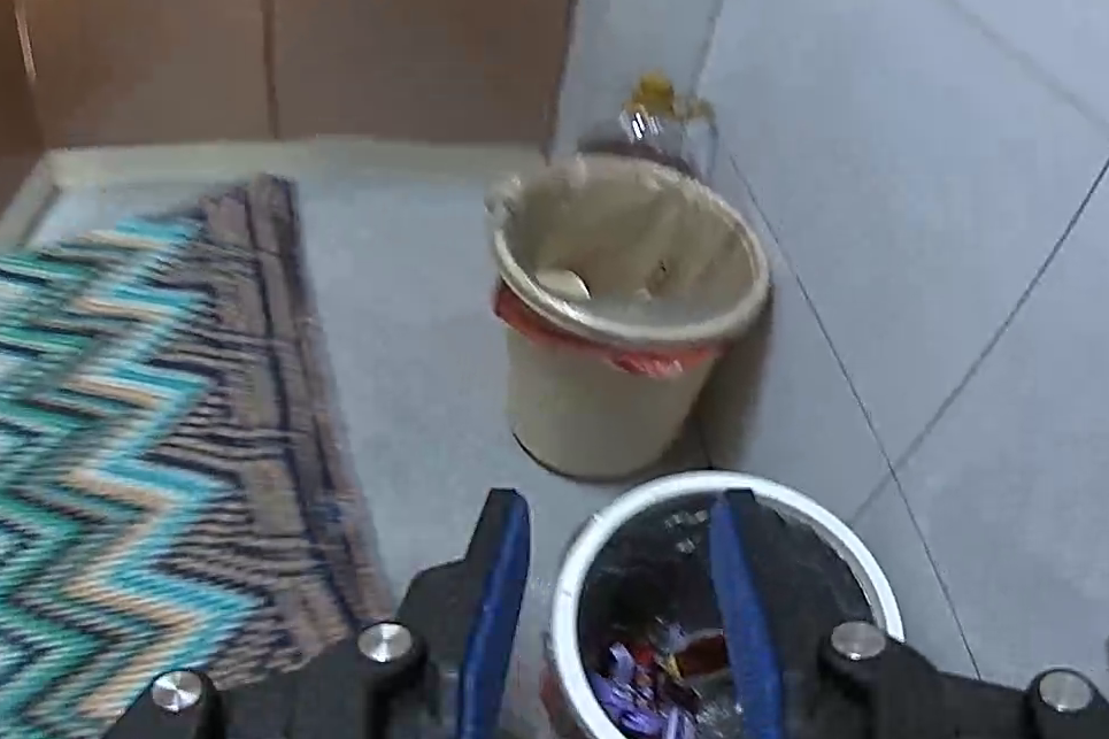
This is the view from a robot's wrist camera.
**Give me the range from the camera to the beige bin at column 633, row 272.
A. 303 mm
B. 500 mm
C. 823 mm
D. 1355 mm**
C.

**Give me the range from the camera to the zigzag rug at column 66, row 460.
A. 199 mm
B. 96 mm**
A.

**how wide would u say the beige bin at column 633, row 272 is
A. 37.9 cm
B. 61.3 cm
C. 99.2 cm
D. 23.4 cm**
D.

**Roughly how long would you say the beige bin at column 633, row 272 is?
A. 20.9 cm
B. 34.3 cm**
B.

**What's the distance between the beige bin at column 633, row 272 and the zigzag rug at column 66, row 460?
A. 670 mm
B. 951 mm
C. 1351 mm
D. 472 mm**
A.

